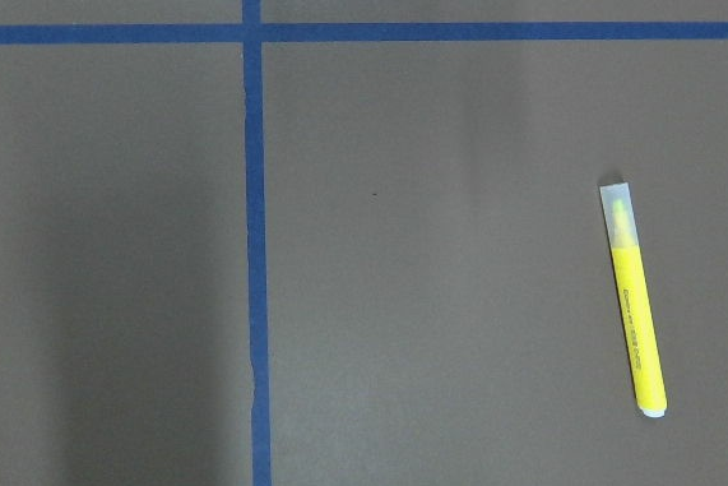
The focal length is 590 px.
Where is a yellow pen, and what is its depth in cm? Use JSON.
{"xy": [626, 255], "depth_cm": 33.4}
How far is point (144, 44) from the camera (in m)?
0.319
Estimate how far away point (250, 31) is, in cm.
32.3
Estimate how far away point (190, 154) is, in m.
0.320
